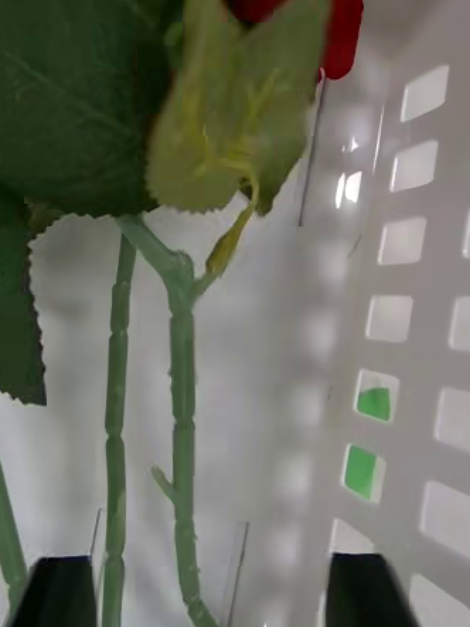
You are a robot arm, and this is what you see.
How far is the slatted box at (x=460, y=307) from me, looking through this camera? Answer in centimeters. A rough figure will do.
16
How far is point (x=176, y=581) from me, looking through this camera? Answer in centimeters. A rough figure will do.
19
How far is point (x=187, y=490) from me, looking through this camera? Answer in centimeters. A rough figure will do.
19
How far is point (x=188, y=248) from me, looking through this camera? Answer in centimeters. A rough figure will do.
19
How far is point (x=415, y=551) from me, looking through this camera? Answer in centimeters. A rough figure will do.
16
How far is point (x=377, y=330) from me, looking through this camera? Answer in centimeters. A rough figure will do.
19
